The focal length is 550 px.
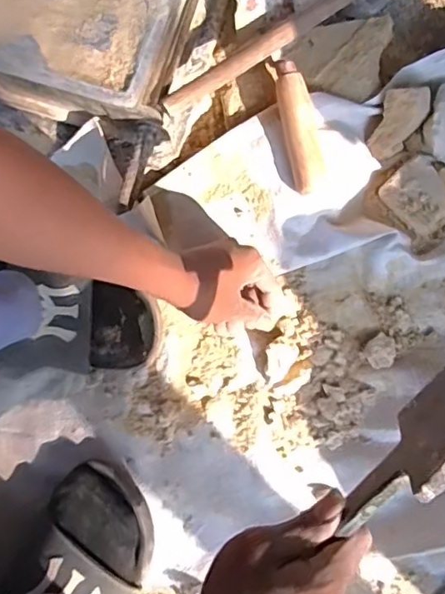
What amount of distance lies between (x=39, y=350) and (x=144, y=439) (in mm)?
135

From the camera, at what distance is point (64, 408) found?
1.879ft

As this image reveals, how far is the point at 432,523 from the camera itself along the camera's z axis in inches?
21.30

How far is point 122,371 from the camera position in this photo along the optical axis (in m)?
0.581

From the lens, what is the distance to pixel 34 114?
589mm

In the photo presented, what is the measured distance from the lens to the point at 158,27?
468 millimetres

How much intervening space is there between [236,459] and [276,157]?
0.998ft

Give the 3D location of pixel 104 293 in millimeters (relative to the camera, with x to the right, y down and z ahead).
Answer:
(-118, -8, 560)

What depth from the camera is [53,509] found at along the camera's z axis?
53.4 centimetres

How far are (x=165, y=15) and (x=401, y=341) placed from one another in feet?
1.300

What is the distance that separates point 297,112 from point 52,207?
28.1cm

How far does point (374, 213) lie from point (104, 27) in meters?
0.328

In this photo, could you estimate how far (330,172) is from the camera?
0.552 m

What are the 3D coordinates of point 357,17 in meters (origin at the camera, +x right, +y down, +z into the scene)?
(0.149, -0.309, 0.569)

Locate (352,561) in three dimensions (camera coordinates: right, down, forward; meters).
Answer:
(0.079, 0.156, 0.363)

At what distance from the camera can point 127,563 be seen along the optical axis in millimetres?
536

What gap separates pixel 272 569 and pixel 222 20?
1.735 feet

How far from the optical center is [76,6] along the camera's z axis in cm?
47.6
